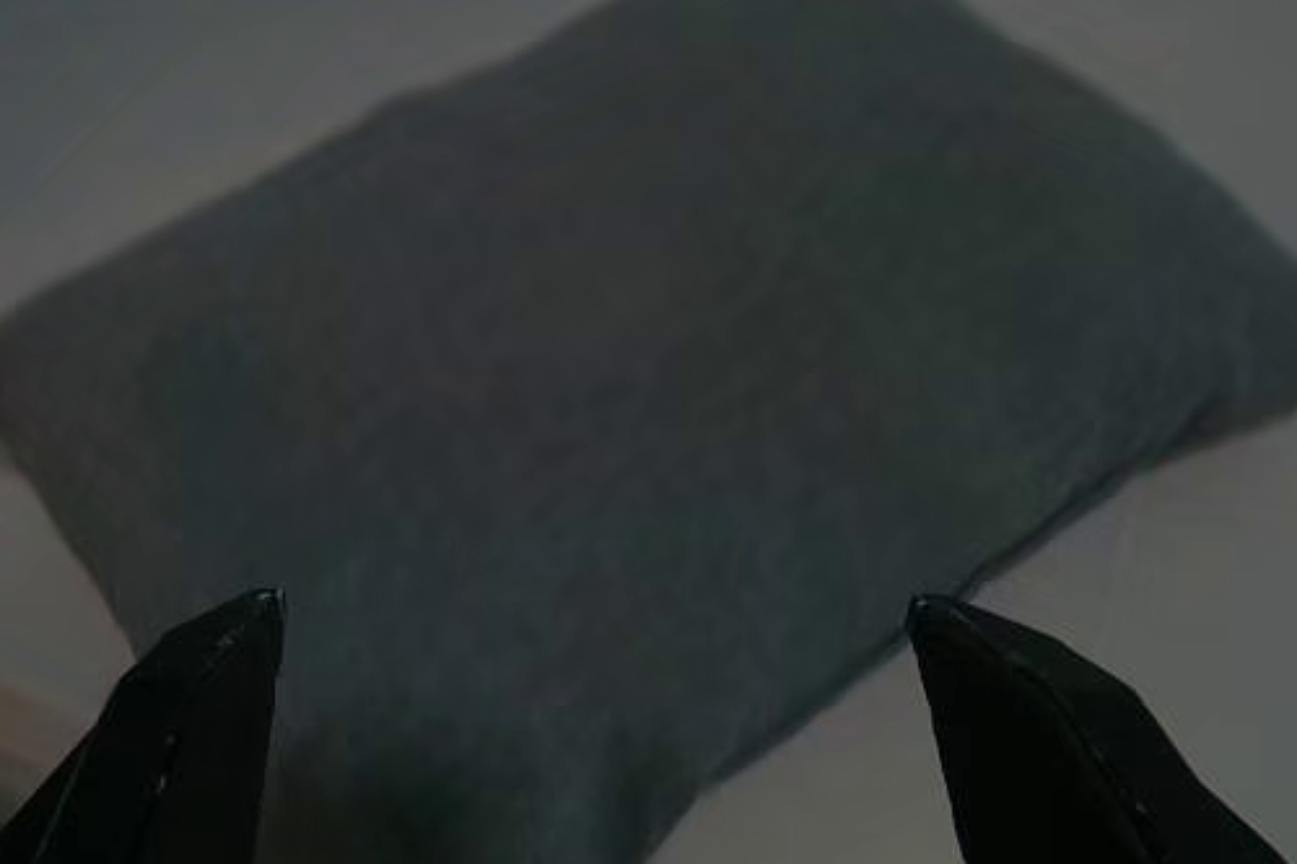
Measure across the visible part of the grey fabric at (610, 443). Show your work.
Physical size ≈ 22.0 cm
Endpoints: (361, 127), (819, 707)
Apparent size = sqrt((819 - 361)^2 + (707 - 127)^2) = 739 px
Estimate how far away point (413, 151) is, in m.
0.320
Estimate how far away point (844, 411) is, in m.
0.268
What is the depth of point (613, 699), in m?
0.236
